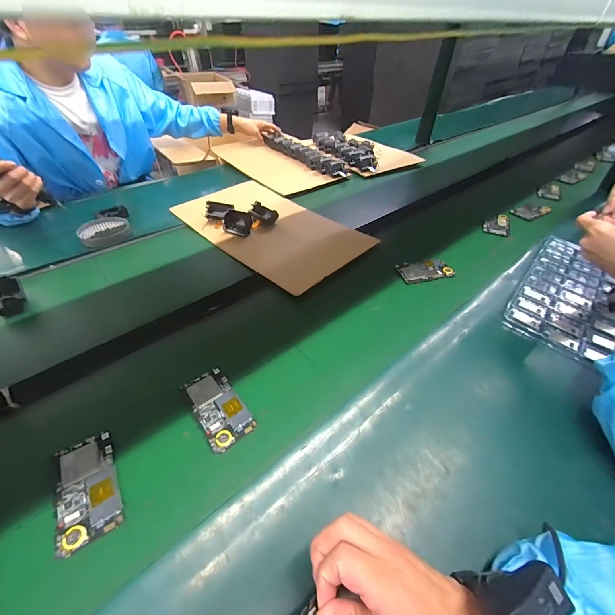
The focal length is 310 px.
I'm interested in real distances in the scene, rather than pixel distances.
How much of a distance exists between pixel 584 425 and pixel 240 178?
3.848 feet

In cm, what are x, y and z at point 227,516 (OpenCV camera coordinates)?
(-9.0, 23.5, 34.7)

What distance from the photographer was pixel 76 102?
86.1 cm

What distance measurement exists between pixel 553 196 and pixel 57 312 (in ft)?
4.539

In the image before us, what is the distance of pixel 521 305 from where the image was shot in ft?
2.019

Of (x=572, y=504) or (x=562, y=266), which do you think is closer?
(x=572, y=504)

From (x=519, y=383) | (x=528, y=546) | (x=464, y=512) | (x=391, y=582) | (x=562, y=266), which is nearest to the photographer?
(x=391, y=582)

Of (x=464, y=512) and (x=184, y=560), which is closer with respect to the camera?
(x=184, y=560)

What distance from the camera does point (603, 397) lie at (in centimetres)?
40.4

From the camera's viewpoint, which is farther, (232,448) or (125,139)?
(125,139)

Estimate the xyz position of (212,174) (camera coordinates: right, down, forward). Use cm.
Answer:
(-35.9, -50.3, 116.7)

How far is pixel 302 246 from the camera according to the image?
0.751 metres

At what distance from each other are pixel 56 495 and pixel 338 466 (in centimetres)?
33.5

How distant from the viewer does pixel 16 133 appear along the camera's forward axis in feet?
2.591

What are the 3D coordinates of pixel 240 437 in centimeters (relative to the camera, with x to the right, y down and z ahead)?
(-9.0, 17.7, 41.9)

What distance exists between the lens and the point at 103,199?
3.261ft

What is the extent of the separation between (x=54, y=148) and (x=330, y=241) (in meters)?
0.812

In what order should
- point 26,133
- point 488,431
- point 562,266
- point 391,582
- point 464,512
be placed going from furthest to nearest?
point 26,133 → point 562,266 → point 488,431 → point 464,512 → point 391,582

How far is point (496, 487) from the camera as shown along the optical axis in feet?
1.292

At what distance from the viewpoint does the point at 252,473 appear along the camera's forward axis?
0.382 meters

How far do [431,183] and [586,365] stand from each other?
766 mm

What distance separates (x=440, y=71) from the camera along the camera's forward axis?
1185 mm

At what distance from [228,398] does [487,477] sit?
1.197 ft
